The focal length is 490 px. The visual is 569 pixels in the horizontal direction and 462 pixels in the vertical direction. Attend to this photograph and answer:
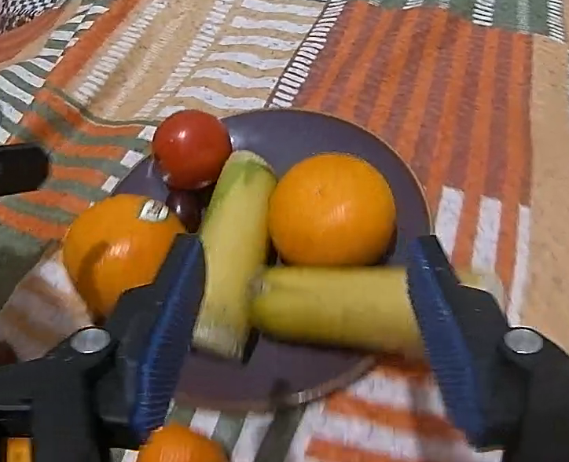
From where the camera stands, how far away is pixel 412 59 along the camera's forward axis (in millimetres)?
345

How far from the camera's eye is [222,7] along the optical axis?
40.8 centimetres

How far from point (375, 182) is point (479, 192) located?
0.274 ft

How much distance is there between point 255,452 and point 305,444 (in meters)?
0.02

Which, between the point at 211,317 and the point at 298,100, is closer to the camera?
the point at 211,317

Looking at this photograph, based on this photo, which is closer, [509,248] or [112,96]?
[509,248]

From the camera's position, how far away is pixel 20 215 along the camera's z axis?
1.021 ft

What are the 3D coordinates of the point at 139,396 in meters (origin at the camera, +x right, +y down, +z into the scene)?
(-0.024, 0.028, 0.075)

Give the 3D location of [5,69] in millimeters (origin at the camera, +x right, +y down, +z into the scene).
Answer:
(-281, -147, 409)

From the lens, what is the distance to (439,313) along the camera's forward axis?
93 mm

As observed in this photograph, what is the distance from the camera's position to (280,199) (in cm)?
24.2

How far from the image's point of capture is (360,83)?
33.3cm

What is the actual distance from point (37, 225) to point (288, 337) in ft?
0.62

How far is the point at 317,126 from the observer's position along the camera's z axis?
30.4 cm

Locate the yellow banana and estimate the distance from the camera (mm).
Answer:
[333,308], 200 mm

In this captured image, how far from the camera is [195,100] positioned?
1.149 ft

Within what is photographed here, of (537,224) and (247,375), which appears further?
(537,224)

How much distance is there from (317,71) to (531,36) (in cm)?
18.8
